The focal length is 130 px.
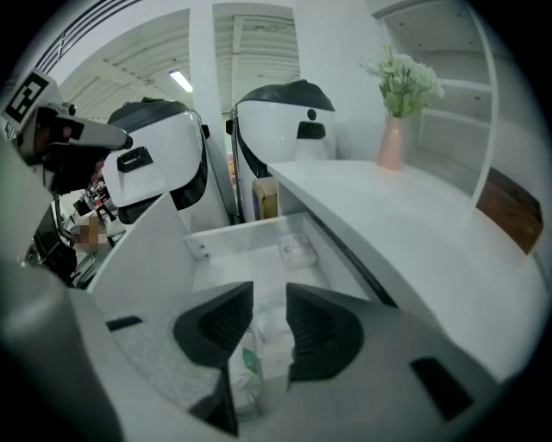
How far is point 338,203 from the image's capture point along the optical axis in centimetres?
11.4

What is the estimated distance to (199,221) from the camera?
0.595 meters

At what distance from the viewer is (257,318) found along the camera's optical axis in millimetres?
195

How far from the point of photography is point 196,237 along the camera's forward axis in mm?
267

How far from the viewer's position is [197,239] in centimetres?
27.0

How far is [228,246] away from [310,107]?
0.652 metres

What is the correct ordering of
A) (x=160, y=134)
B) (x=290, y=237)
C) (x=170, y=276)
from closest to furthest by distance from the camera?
(x=170, y=276)
(x=290, y=237)
(x=160, y=134)

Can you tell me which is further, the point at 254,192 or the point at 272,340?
the point at 254,192

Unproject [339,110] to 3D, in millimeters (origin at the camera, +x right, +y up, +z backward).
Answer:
(432, 695, -616)

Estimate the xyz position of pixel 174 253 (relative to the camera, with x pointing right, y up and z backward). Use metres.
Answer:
(-0.185, -0.063, -0.214)

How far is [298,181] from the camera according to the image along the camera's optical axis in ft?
0.544

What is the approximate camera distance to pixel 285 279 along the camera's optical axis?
0.257 metres

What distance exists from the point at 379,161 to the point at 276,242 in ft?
1.141

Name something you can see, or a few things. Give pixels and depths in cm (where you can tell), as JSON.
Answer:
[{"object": "small flat packet", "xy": [297, 251], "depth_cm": 26.3}, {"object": "crumpled packet", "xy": [247, 371]}]

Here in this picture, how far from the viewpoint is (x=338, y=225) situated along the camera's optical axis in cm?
9.8

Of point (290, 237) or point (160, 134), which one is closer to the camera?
point (290, 237)

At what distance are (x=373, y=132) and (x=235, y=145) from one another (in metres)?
0.753

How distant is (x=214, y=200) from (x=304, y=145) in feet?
1.742
